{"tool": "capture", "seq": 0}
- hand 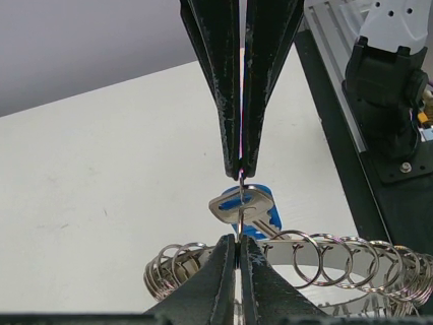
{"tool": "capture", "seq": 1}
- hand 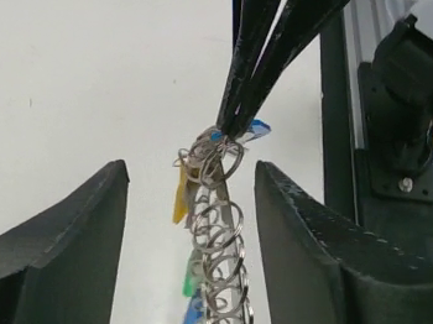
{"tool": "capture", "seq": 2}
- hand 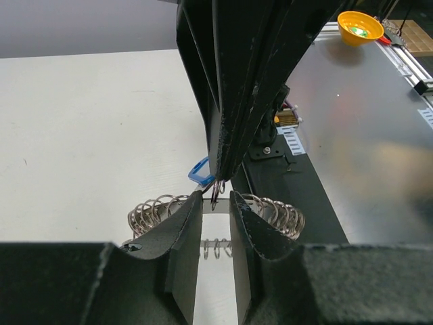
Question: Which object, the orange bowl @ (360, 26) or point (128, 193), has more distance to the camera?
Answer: orange bowl @ (360, 26)

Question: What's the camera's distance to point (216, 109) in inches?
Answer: 5.0

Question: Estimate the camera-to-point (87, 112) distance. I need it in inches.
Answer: 20.5

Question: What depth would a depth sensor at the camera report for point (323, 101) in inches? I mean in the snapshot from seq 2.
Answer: 24.1

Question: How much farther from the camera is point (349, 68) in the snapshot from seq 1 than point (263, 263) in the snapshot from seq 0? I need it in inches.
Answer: 20.2

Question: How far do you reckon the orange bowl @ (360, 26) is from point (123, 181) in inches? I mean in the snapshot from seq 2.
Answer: 30.3

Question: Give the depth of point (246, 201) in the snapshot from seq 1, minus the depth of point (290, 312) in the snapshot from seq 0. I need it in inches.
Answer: 16.9

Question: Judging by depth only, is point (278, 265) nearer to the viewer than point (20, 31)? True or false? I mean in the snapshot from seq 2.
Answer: True

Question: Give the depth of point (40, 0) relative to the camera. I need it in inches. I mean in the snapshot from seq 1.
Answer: 26.2

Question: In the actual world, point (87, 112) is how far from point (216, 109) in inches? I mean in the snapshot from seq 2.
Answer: 18.8

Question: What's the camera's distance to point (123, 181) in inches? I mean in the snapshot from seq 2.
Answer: 17.8

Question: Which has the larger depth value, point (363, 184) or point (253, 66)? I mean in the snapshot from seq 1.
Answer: point (363, 184)

